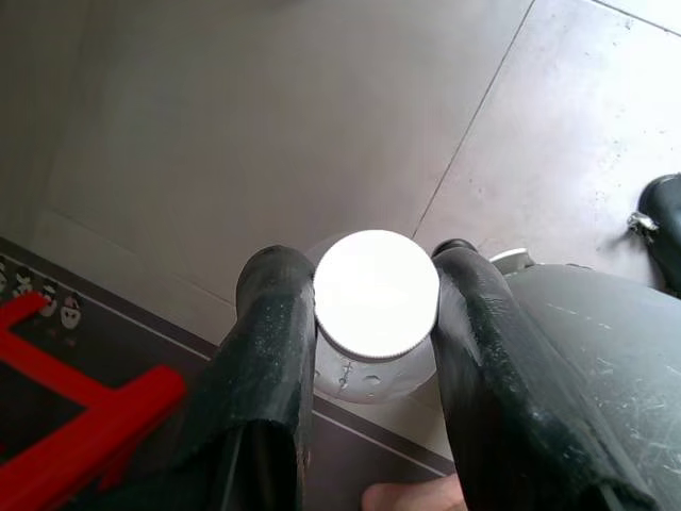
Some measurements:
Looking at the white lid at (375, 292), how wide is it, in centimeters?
2.6 cm
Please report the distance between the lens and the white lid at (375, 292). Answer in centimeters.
9.0 cm
